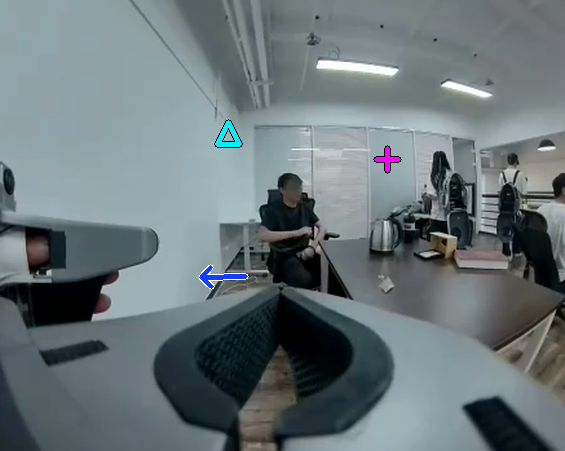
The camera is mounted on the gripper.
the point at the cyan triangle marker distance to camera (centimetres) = 261
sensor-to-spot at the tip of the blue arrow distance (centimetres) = 181
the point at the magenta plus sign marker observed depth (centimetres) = 345
